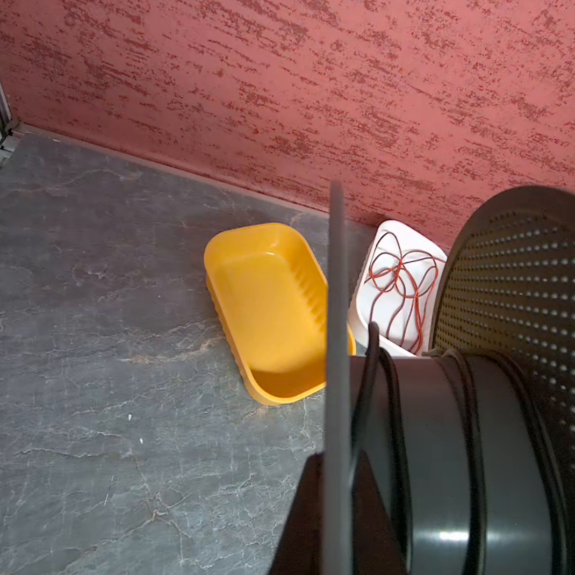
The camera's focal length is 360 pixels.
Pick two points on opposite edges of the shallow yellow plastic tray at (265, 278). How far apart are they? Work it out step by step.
True size ~ 24.8 cm
Edge pixels: (246, 227), (306, 395)
Size in pixels = sqrt((306 - 246)**2 + (395 - 227)**2) = 178 px
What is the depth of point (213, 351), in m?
0.501
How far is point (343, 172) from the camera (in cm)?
66.0
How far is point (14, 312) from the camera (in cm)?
42.8
